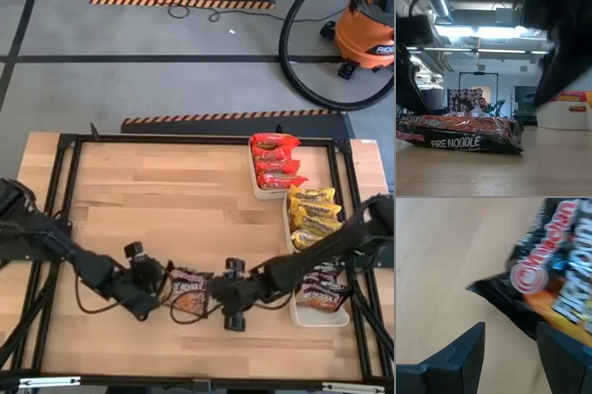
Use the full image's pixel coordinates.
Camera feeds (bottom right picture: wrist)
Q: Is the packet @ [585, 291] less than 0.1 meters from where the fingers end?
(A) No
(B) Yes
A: (B)
